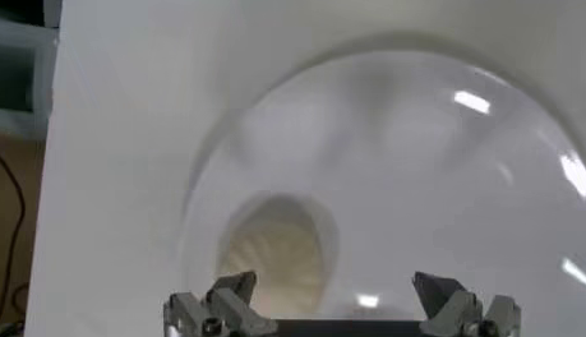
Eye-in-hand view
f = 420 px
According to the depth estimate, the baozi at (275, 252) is 12.2 inches from the camera.
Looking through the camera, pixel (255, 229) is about 12.1 inches away.
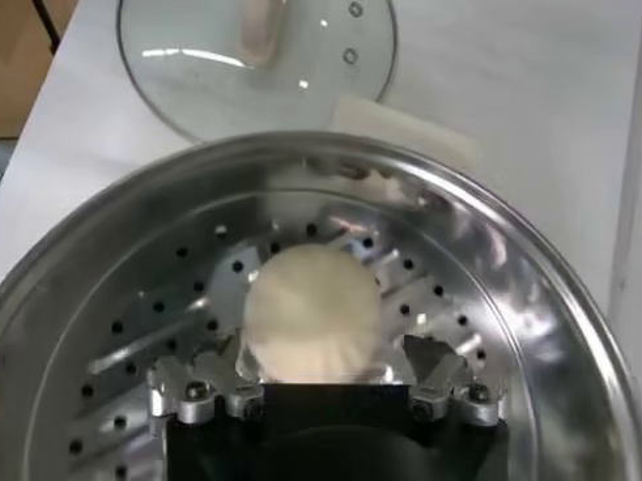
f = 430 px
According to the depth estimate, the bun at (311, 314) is 8.1 inches from the camera.
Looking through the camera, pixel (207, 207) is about 9.5 inches away.
